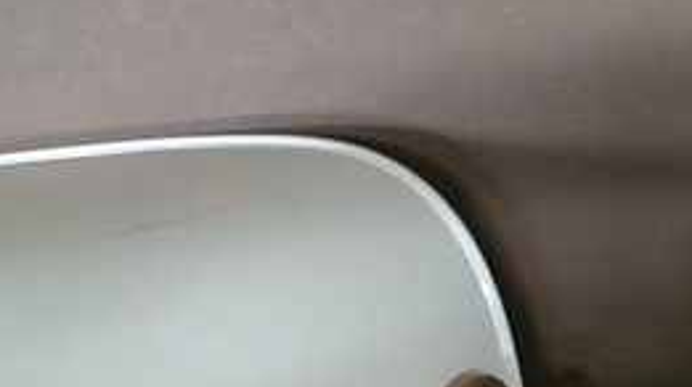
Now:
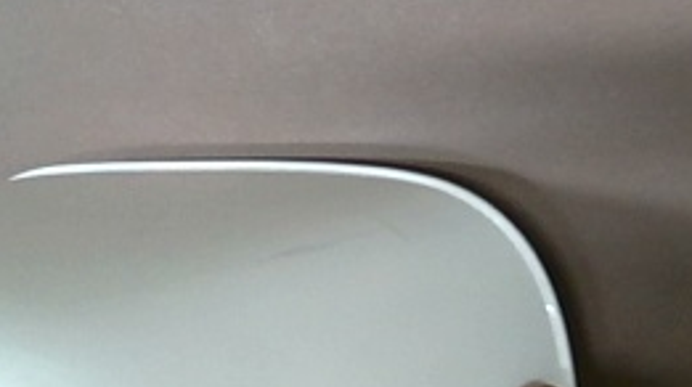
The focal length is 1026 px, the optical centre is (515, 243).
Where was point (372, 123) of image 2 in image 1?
[262, 89]
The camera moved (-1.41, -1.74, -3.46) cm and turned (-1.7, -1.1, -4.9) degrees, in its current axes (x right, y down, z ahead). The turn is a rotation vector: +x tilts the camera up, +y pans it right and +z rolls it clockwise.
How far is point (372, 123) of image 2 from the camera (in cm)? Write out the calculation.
In image 1: (262, 89)
Lens distortion: small
With the camera's turn undone = (262, 89) rotated by (1.7, 1.1, 4.9) degrees = (297, 38)
Disparity in y = 38 - 123 = -85 px
Pixels from centre = 38 - 243 = -205 px
Depth = (focal length * move down - pixels from centre * move ahead) / disparity = (1026 * (-1.74) - (-205) * (-3.46)) / (-85) = (-1785.24 - 709.3) / (-85) = -2494.54 / (-85) = 29.3 cm
